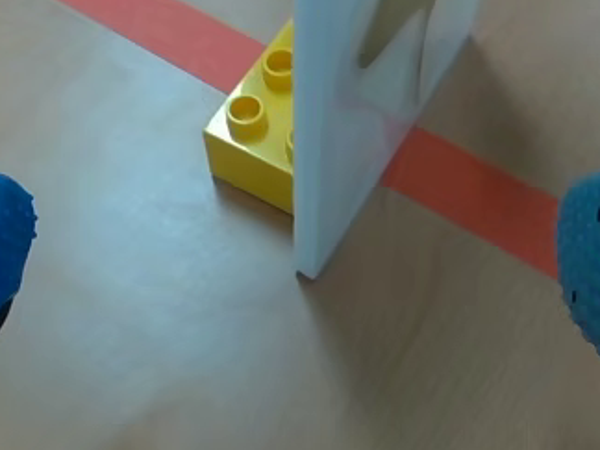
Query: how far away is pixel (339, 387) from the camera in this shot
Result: Around 0.16 metres.
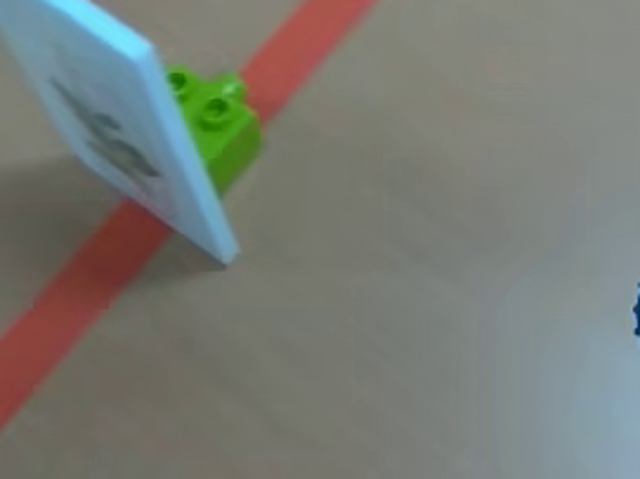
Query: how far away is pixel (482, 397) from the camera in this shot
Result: Around 0.25 metres.
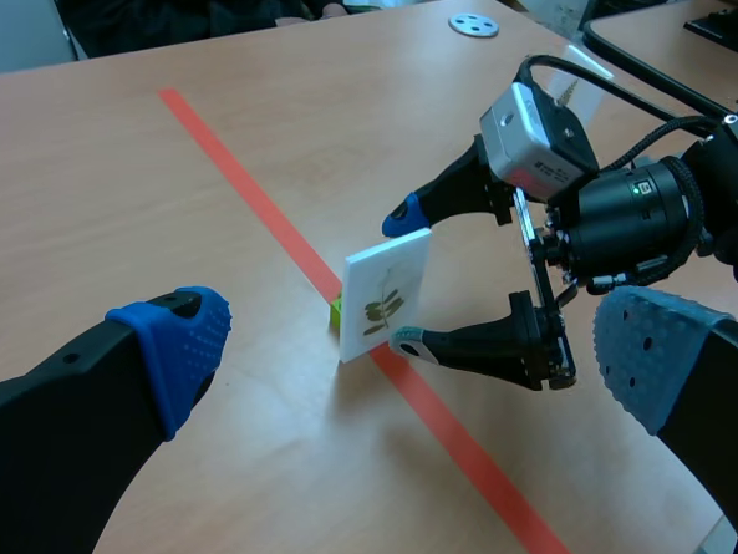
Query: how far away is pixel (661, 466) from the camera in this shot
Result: Around 0.30 metres.
